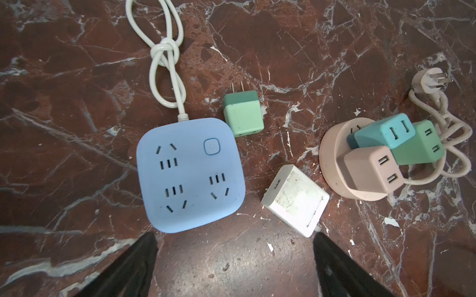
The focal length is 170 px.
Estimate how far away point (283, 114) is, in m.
0.23
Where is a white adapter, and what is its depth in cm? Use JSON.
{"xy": [295, 198], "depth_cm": 18.4}
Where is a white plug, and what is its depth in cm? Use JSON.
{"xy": [429, 81], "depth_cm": 26.2}
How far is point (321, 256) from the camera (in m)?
0.09
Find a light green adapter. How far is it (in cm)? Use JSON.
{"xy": [242, 108], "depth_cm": 18.9}
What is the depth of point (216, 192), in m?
0.17
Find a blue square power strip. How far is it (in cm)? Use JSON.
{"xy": [189, 163], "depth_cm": 16.6}
